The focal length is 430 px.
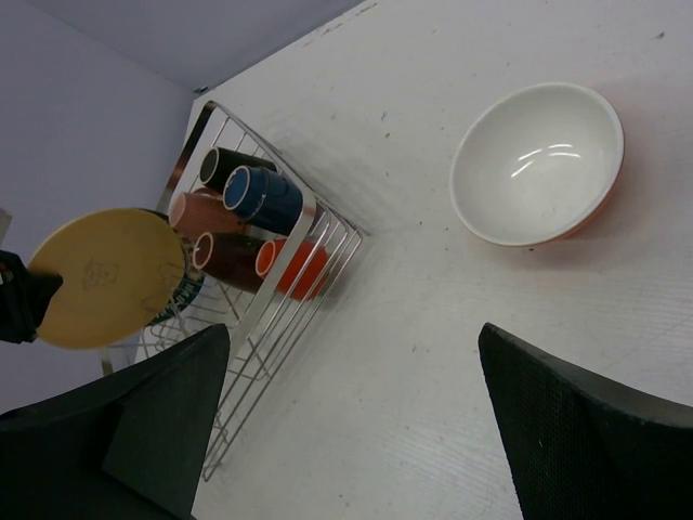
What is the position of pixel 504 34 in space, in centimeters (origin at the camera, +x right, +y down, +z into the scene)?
(13.6, -21.3, 38.6)

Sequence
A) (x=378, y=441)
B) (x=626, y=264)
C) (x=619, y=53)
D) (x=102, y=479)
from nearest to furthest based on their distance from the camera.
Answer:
(x=102, y=479) → (x=626, y=264) → (x=619, y=53) → (x=378, y=441)

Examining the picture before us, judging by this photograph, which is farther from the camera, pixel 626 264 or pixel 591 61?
pixel 591 61

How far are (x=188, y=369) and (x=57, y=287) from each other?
47.7 cm

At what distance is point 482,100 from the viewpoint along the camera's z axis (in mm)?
387

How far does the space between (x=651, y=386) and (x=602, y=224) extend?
110mm

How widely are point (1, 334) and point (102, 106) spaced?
0.551 meters

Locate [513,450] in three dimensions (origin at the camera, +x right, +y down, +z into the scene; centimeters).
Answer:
(4.3, 5.0, 11.5)

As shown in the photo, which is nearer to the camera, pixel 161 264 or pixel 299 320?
pixel 299 320

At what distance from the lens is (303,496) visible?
0.433 m

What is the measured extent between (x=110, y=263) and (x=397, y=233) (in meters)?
0.369

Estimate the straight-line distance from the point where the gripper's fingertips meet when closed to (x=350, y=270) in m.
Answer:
0.308

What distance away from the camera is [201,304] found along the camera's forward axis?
0.665 meters

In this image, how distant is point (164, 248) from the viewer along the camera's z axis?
1.856ft

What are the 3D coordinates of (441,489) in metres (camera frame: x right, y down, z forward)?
(0.068, 0.176, 0.335)

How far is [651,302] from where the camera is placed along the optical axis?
26.6 centimetres

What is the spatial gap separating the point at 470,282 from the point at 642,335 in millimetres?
128

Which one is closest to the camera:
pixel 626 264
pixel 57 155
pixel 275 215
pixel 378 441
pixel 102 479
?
pixel 102 479

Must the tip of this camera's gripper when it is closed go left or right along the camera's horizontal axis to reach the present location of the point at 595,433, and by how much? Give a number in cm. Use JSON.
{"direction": "right", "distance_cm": 4.4}

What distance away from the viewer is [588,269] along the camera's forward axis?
0.969 feet

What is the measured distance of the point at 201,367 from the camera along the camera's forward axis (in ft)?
0.399

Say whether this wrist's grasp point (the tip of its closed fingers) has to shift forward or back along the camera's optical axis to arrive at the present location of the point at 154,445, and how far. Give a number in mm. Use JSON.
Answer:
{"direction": "back", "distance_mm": 55}

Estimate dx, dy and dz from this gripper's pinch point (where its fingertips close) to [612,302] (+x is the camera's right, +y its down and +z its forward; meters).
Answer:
(0.172, 0.006, 0.131)

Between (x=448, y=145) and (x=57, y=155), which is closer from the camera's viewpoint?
(x=448, y=145)

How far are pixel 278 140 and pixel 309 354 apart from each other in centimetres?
32.0

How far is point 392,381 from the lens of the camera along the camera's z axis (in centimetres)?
38.9

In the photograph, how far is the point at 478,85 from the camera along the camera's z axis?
394mm
